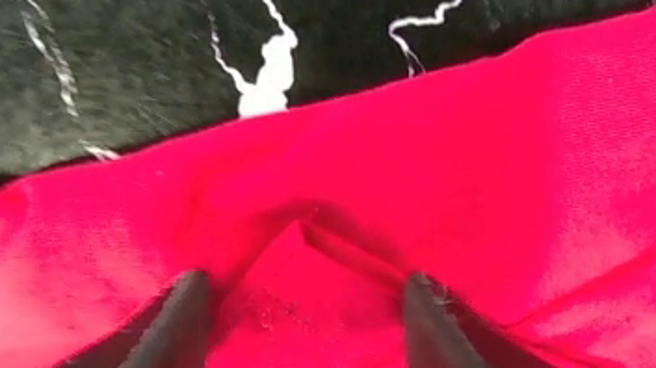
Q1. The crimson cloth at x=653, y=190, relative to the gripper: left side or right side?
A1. right

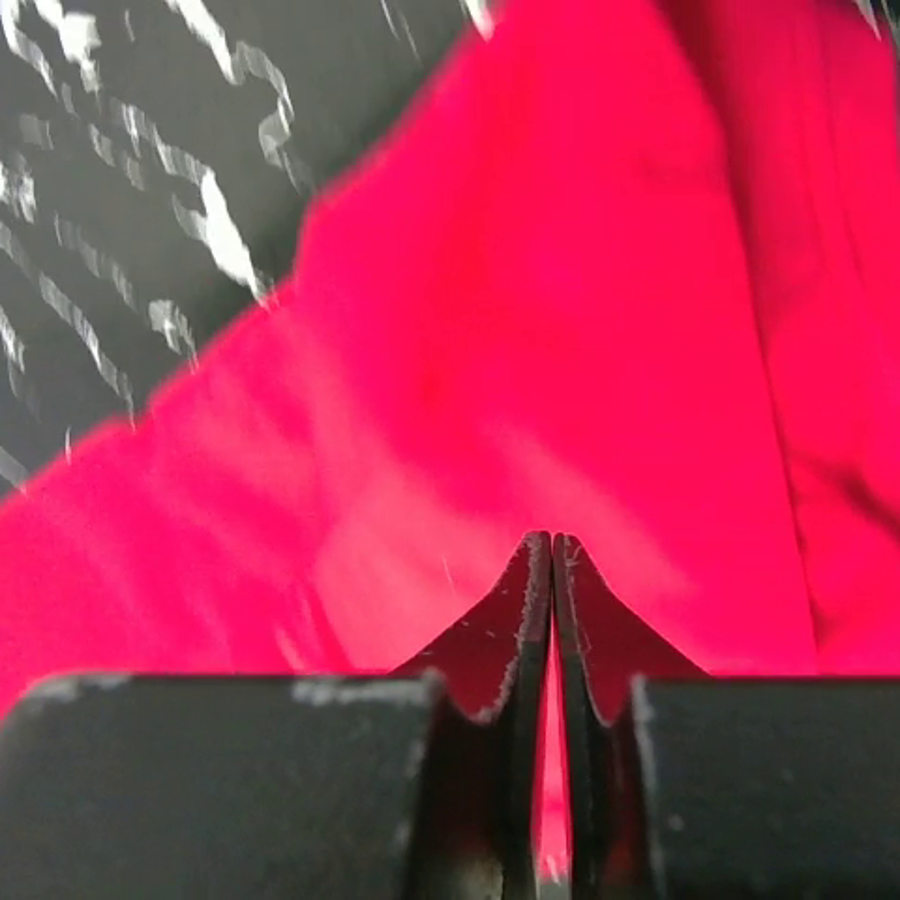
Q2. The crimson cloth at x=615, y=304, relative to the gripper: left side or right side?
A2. right

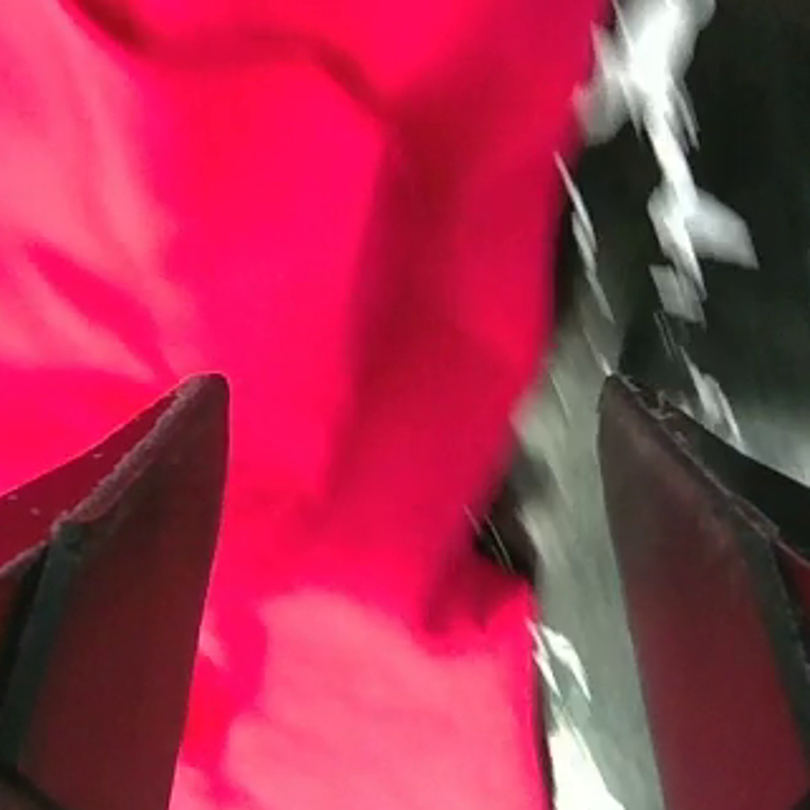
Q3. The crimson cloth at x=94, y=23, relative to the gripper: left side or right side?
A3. left

